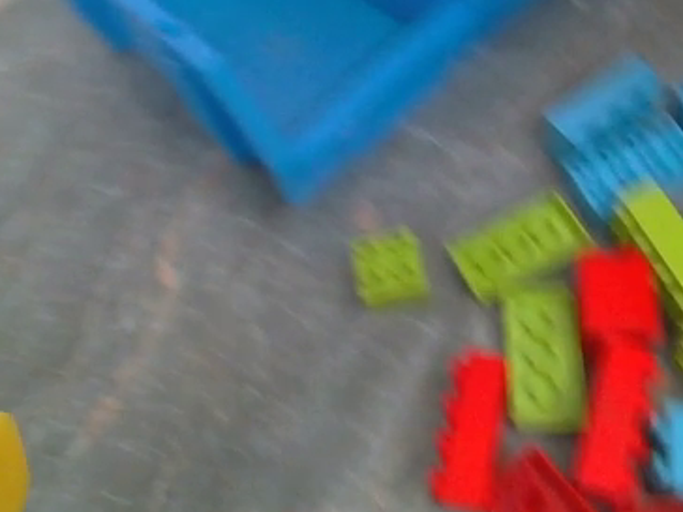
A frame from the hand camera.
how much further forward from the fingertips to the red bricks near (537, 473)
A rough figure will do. 0.15 metres forward.
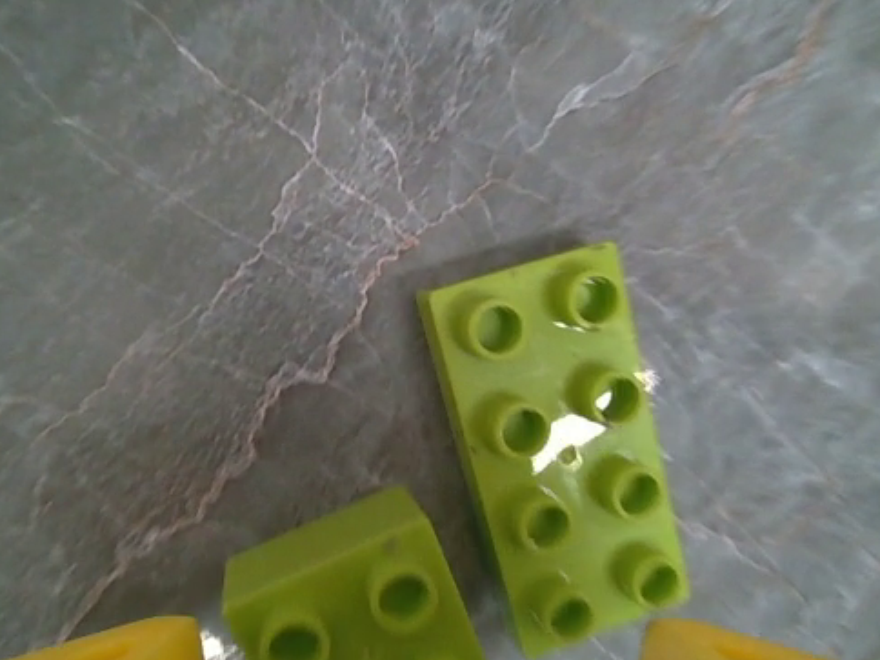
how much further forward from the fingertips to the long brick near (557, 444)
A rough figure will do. 0.03 metres forward.
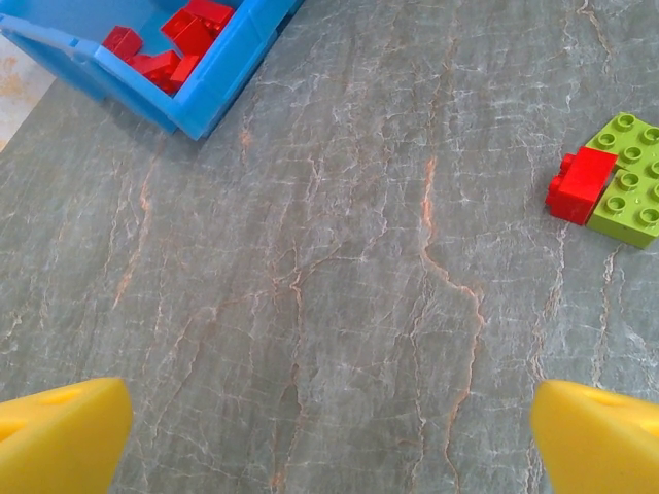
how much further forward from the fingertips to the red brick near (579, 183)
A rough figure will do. 0.15 metres forward.
